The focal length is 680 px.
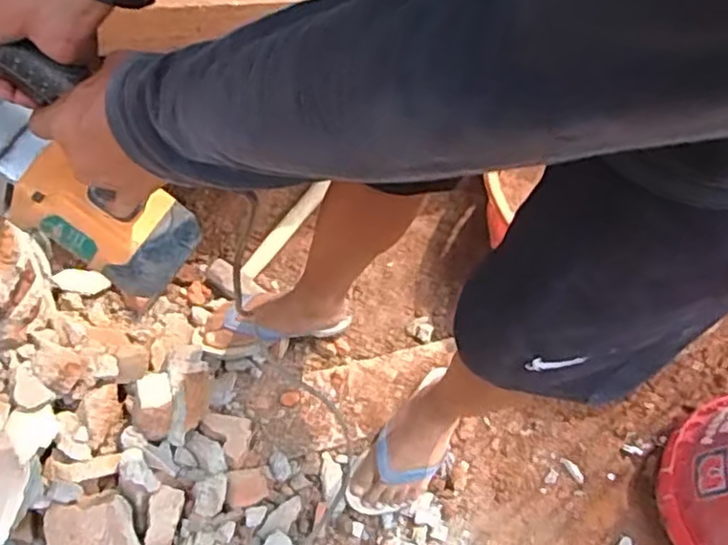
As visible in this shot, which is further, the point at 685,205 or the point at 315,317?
the point at 315,317

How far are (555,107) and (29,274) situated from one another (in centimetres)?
90.1

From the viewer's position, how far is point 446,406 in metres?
0.90

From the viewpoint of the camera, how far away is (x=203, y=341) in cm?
106.9

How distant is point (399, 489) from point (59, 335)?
55.7 centimetres

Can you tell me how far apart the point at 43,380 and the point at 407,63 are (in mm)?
813

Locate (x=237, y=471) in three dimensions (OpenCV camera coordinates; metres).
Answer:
(-0.183, 0.288, 0.944)

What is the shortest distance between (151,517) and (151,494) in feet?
0.13

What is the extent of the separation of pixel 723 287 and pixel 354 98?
0.34 m

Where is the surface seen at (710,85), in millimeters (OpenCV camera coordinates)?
(83, -45, 185)

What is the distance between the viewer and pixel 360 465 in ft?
3.39

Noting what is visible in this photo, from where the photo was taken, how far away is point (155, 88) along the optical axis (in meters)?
0.39

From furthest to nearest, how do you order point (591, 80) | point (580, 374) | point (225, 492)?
point (225, 492)
point (580, 374)
point (591, 80)

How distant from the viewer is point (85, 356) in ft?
3.08

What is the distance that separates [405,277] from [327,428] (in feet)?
1.08

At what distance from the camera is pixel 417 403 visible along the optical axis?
3.352ft

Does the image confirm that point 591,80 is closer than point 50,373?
Yes

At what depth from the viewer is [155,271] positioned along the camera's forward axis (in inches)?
21.66

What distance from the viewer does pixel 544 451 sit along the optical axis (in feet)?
3.71

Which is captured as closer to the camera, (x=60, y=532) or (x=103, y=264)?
(x=103, y=264)

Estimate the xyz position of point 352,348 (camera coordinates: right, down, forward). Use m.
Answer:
(-0.023, 0.132, 1.155)

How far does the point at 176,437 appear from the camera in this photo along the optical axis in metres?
0.95

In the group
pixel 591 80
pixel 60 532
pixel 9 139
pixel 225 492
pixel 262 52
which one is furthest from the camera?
pixel 225 492
